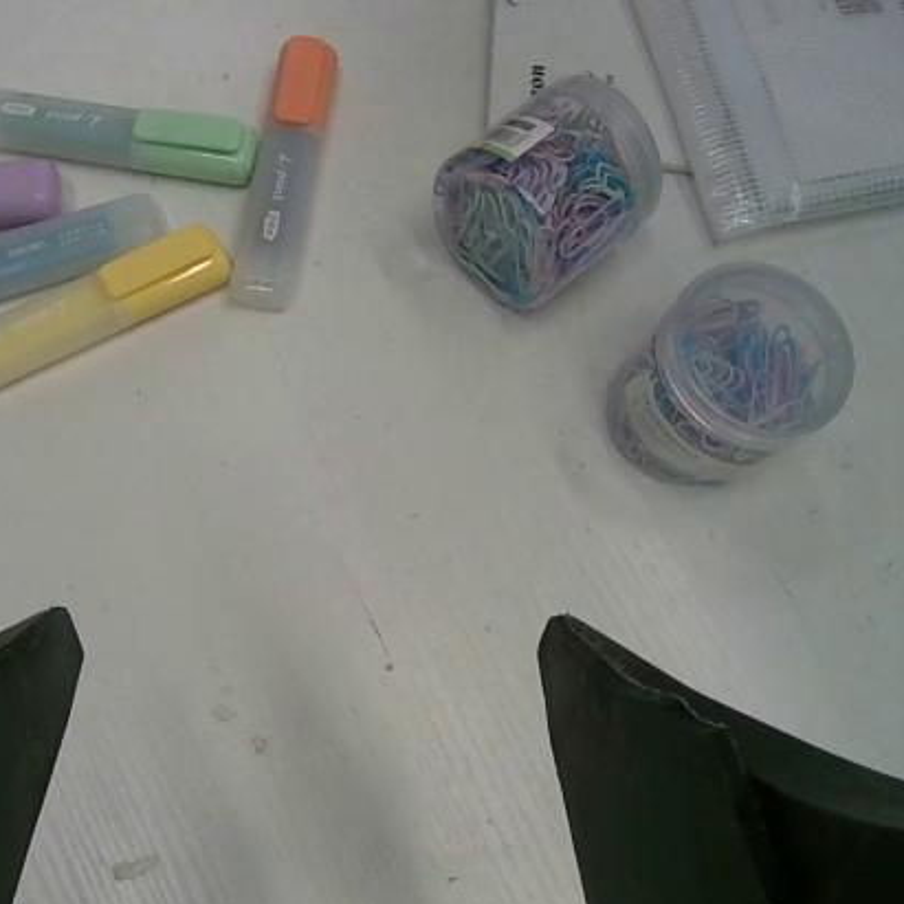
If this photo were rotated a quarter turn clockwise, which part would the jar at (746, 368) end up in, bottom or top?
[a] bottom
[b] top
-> a
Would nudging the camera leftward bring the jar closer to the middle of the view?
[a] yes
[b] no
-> b
